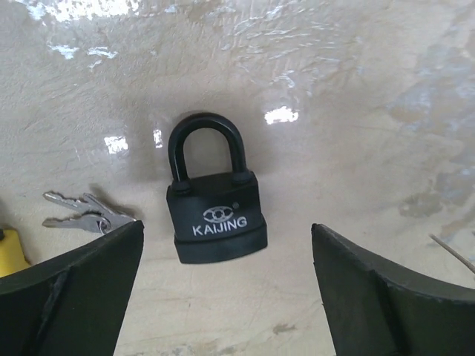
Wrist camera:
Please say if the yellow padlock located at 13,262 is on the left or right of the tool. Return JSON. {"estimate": "left"}
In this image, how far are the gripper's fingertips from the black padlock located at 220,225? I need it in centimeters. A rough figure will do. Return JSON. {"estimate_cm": 2}
